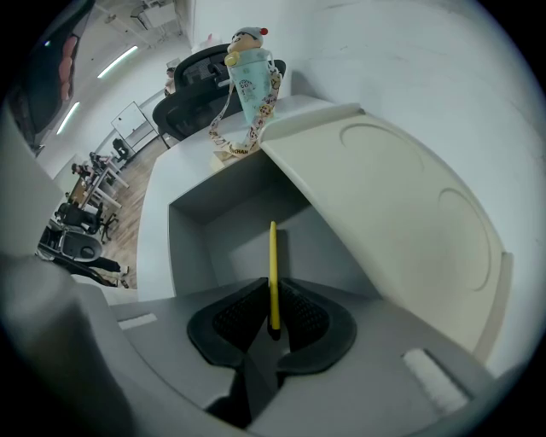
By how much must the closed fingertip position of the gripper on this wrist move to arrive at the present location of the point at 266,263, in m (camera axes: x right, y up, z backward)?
(0.000, 0.008, -0.011)

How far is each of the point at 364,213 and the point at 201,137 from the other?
43.7 centimetres

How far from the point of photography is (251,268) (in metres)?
0.118

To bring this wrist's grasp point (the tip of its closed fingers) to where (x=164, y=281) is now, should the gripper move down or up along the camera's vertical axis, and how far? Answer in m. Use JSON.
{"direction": "down", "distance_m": 0.035}

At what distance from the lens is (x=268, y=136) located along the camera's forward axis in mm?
102

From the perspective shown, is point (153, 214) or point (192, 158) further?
point (192, 158)

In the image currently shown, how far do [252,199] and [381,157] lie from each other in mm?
136

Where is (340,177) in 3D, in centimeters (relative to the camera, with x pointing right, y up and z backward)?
(4.2, 2.4, -7.4)

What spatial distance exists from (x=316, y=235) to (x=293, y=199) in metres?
0.048

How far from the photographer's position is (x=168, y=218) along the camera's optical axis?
0.097 meters

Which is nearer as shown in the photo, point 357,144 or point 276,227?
point 357,144

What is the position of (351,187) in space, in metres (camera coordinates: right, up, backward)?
(0.047, 0.017, -0.070)

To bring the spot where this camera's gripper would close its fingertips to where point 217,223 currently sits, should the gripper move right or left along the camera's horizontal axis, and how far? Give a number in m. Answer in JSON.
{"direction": "left", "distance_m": 0.061}

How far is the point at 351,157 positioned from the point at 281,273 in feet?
0.365

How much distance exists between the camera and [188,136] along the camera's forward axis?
36.8cm

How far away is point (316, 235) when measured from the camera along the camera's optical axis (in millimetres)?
121

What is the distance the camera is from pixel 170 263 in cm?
7.6

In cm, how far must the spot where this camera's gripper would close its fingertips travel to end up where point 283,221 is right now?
5.7

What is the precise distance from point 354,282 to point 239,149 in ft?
0.845

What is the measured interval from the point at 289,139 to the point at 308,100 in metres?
0.433

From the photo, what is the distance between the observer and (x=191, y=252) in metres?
0.107

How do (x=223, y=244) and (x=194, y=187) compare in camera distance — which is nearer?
(x=194, y=187)

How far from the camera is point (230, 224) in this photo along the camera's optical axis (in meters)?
0.144

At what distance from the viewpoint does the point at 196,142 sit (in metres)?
0.309

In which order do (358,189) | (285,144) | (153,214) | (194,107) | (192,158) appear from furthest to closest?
(194,107), (192,158), (153,214), (285,144), (358,189)

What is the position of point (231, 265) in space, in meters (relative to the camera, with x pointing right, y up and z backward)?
(-0.043, -0.050, -0.122)

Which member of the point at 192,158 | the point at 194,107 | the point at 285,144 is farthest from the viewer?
the point at 194,107
